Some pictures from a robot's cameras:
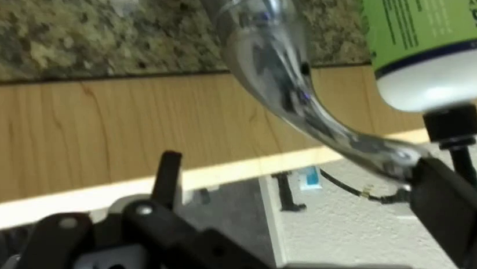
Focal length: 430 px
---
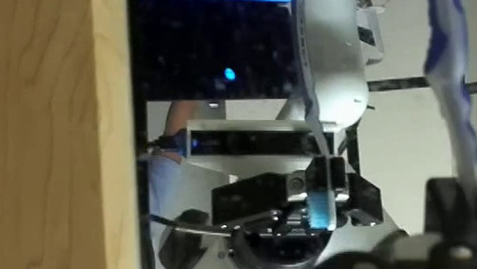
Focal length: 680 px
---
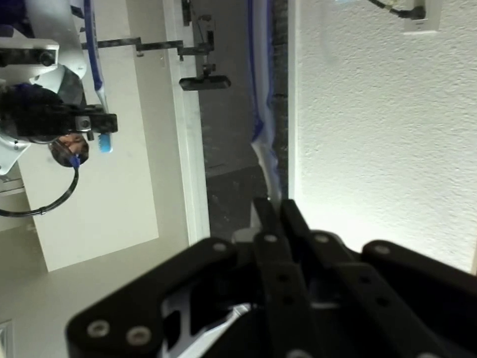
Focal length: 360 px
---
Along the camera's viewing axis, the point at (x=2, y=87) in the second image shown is 11 inches out.
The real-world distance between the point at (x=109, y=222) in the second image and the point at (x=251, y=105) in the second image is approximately 46 inches.
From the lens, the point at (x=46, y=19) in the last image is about 35 inches away.
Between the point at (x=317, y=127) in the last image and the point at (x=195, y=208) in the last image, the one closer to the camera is the point at (x=317, y=127) in the last image.
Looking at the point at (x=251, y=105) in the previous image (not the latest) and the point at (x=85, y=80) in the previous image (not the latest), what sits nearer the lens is the point at (x=85, y=80) in the previous image (not the latest).
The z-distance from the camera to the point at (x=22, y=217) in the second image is 11 inches.
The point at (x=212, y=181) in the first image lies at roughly 10 inches from the camera.
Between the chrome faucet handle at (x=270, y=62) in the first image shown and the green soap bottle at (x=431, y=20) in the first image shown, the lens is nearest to the chrome faucet handle.
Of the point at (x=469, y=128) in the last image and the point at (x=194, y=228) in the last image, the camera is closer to the point at (x=469, y=128) in the last image.
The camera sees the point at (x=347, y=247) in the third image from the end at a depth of 32 inches.
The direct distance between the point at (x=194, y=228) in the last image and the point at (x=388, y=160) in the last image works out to 70 inches.
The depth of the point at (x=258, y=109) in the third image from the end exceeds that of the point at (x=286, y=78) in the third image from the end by 3 inches.
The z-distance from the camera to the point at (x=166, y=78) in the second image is 55 inches.
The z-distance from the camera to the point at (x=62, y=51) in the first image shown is 8 inches.
